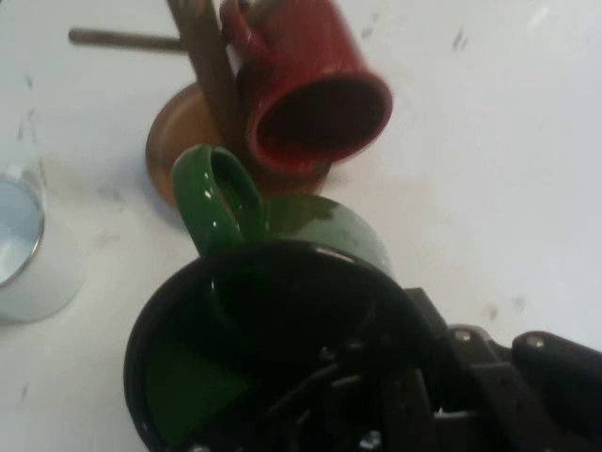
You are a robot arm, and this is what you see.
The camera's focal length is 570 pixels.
<question>If I drew a straight line from the spot at pixel x=127, y=22 to the spot at pixel x=465, y=78, how long would it be?
[1] 31.3 cm
[2] 87.9 cm
[3] 52.4 cm</question>
<answer>1</answer>
<question>distance from camera to the spot at pixel x=290, y=112?
[1] 9.5 cm
[2] 42.8 cm
[3] 20.1 cm</question>
<answer>2</answer>
<question>What's the range from the camera to the spot at pixel x=465, y=78?
[1] 102.8 cm
[2] 48.5 cm
[3] 22.9 cm</question>
<answer>2</answer>
<question>Which is nearer to the camera, would you say: the spot at pixel x=11, y=205 or the spot at pixel x=87, y=109?
[1] the spot at pixel x=87, y=109
[2] the spot at pixel x=11, y=205</question>
<answer>2</answer>
<question>i need the depth for the spot at pixel x=127, y=22
[1] 53.7 cm
[2] 152.0 cm
[3] 90.3 cm</question>
<answer>1</answer>
<question>Please determine how far apart the spot at pixel x=290, y=112 and the spot at pixel x=547, y=234 are.
[1] 39.6 cm
[2] 74.1 cm
[3] 21.2 cm</question>
<answer>3</answer>
<question>What is the depth value of the spot at pixel x=547, y=234?
[1] 19.8 cm
[2] 42.5 cm
[3] 4.3 cm
[4] 9.2 cm</question>
<answer>2</answer>
<question>What's the camera's distance to the spot at pixel x=346, y=37?
[1] 51.5 cm
[2] 73.6 cm
[3] 36.0 cm
[4] 25.2 cm</question>
<answer>3</answer>
